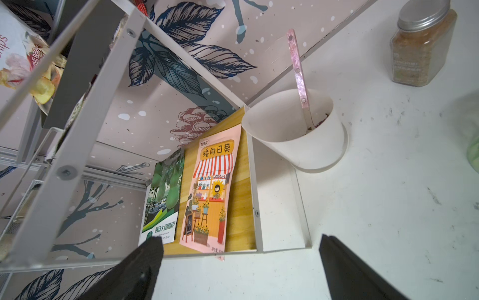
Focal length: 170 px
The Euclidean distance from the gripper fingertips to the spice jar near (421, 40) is 31.4 centimeters.
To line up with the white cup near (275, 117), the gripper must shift right.
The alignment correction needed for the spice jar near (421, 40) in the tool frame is 22.8 centimeters right and 10.7 centimeters up.
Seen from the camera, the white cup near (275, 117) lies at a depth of 30.5 centimeters.
